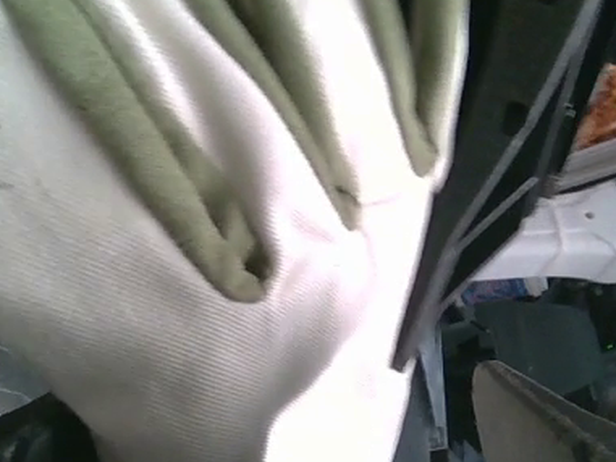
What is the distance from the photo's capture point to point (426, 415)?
0.89 meters

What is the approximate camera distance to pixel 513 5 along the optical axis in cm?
16.8

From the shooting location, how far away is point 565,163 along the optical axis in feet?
0.73

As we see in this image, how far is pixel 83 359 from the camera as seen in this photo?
0.09m

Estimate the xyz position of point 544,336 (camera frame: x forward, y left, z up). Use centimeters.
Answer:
(219.7, -82.9, -37.3)

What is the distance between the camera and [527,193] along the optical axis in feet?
0.73

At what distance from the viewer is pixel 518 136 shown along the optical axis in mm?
180

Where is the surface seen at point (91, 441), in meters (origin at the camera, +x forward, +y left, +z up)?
(0.117, 0.041, -0.040)

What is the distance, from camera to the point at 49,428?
10.0 centimetres

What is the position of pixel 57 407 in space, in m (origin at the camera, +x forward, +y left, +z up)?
(0.108, 0.044, -0.031)

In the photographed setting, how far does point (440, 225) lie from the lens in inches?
7.31

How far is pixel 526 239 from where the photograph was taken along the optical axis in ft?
1.49
